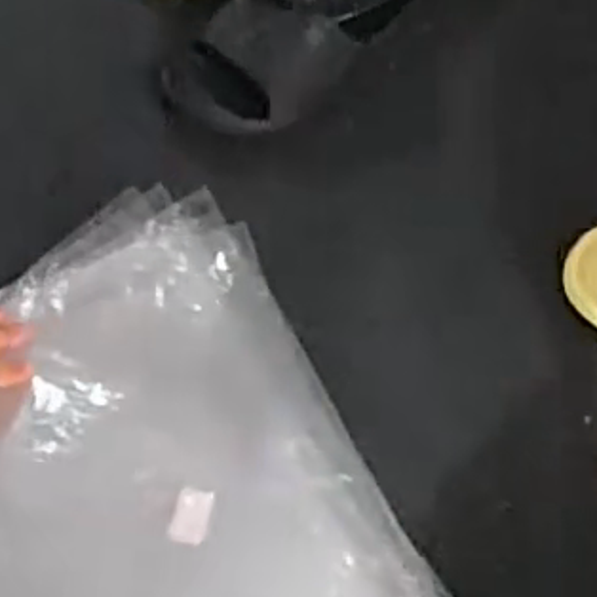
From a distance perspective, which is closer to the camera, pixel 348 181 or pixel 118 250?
pixel 118 250

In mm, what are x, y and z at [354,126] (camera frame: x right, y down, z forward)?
(42, -131, 837)

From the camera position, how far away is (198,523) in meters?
0.718

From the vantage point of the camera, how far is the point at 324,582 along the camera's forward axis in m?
0.699

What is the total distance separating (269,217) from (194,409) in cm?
18.7

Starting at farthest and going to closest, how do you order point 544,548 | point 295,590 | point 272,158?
point 272,158 → point 544,548 → point 295,590

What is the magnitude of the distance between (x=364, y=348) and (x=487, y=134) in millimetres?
192

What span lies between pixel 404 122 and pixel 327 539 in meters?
0.323

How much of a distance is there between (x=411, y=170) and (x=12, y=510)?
1.272 feet

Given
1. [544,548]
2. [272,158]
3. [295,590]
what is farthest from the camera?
[272,158]

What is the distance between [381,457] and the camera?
81.3 cm

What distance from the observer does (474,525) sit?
0.783 meters

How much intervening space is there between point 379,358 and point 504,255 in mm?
122

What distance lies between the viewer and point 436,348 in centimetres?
84.0

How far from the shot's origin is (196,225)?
0.762 meters

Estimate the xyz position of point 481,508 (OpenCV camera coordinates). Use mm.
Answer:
(127, 147, 789)

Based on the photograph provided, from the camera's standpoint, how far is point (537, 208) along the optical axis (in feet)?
2.787

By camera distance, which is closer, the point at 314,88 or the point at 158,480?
the point at 158,480

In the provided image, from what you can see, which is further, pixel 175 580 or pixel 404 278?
pixel 404 278

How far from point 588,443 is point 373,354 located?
0.539 feet

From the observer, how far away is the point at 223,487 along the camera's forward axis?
0.728 meters

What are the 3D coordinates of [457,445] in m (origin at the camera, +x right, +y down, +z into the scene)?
(0.114, 0.107, 0.816)

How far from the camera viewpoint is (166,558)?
709 millimetres
